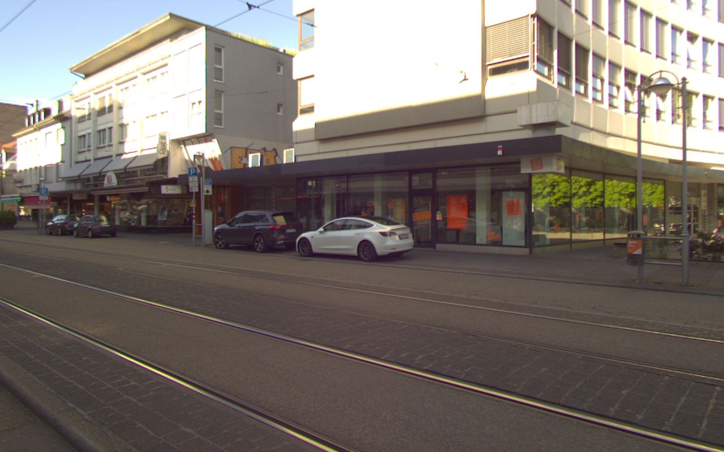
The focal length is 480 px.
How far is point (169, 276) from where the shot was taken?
10.2 metres

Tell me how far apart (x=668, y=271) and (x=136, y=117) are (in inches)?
1402

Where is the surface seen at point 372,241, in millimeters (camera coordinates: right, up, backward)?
(351, -467, -15266)

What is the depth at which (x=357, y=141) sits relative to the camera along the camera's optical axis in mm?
21233

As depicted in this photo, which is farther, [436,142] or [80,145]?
[80,145]

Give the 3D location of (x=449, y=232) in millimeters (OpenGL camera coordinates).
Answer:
(3896, -264, -21400)

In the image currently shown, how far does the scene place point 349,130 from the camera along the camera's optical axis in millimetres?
21148

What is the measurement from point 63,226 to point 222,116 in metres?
15.1

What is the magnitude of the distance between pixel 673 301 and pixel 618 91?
17.1 m

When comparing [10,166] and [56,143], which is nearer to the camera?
[56,143]

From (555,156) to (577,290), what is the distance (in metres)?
6.31

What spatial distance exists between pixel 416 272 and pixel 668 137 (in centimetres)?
2025

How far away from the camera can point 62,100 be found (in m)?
48.7

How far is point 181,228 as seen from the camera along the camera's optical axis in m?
33.8

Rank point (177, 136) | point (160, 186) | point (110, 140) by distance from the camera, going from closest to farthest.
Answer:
point (160, 186)
point (177, 136)
point (110, 140)

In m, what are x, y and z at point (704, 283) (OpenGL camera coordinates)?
(7.04, -1.15, -10.04)

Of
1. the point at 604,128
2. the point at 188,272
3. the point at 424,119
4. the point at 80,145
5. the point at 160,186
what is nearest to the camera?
the point at 188,272

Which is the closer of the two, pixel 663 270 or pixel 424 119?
pixel 663 270

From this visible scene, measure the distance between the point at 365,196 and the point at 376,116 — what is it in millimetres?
6186

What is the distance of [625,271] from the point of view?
11.8m

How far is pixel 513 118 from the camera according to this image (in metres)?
16.5

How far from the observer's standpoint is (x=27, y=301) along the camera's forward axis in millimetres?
7510

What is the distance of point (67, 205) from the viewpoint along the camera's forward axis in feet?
145
